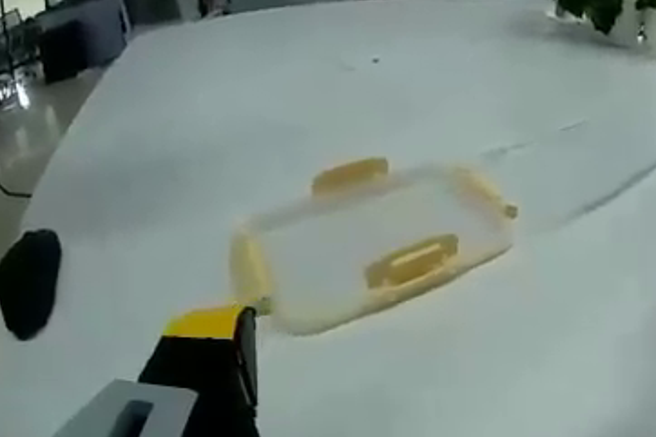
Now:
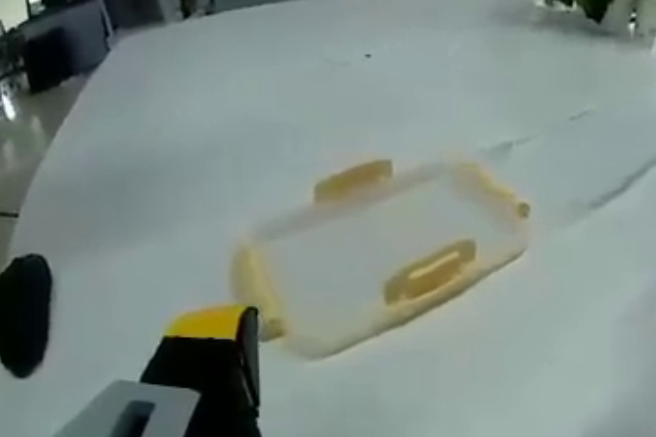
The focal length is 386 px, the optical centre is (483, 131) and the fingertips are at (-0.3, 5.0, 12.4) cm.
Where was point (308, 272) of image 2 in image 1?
[302, 259]
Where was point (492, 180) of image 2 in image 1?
[482, 183]
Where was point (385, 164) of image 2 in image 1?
[380, 161]
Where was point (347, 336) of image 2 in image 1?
[334, 316]
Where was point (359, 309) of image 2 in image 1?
[348, 293]
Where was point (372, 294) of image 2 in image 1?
[358, 279]
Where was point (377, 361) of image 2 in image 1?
[363, 341]
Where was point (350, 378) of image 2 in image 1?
[337, 356]
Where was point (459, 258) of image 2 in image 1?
[441, 250]
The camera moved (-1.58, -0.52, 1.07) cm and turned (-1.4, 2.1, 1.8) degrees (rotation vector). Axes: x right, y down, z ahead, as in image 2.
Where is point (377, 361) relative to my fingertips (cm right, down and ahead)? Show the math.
Same point in image 1: (363, 341)
Lens distortion: too large to triangulate
Estimated depth ~ 16.8 cm
Right of the camera ~ -5.5 cm
Down from the camera ~ 11.9 cm
From the fingertips = (right, down, depth) - fingertips = (-5.5, 11.9, 16.8) - (-0.3, 5.0, 12.4) = (-5.2, 6.9, 4.4) cm
Is that point where the fingertips would close? no
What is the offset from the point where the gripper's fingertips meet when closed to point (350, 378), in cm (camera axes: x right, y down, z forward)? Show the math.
Same point in image 1: (337, 356)
Lens distortion: too large to triangulate
Estimated depth ~ 15.6 cm
Right of the camera ~ -6.7 cm
Down from the camera ~ 12.4 cm
From the fingertips = (right, down, depth) - fingertips = (-6.7, 12.4, 15.6) - (-0.3, 5.0, 12.4) = (-6.4, 7.4, 3.2) cm
Is that point where the fingertips would close? no
